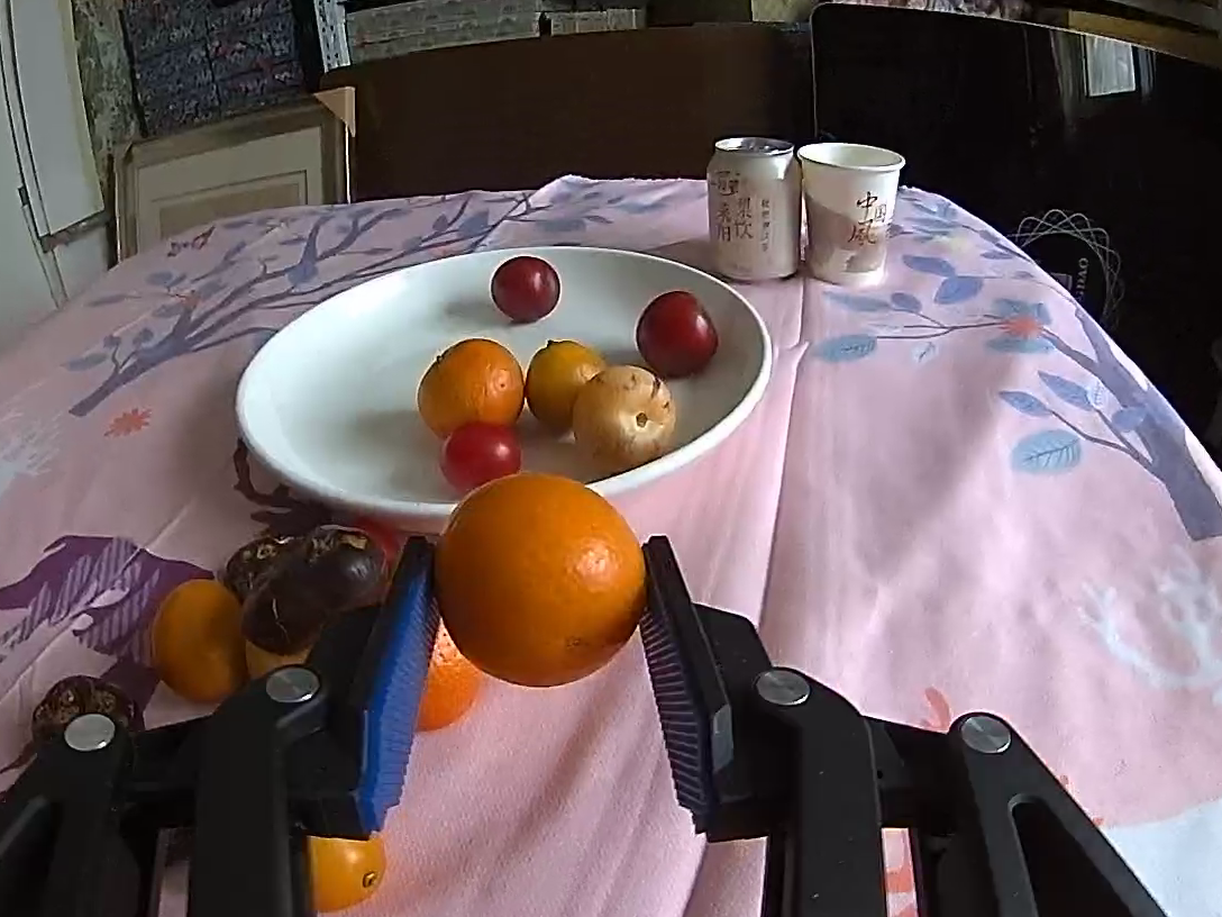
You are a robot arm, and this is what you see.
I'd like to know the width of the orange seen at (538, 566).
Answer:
3.3 centimeters
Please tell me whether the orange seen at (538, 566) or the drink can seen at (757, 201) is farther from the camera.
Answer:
the drink can
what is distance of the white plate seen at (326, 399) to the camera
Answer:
35.3 centimeters
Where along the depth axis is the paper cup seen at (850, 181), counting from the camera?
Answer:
38.9 centimeters
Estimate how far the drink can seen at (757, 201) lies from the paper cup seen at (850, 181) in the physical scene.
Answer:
6.3 centimeters
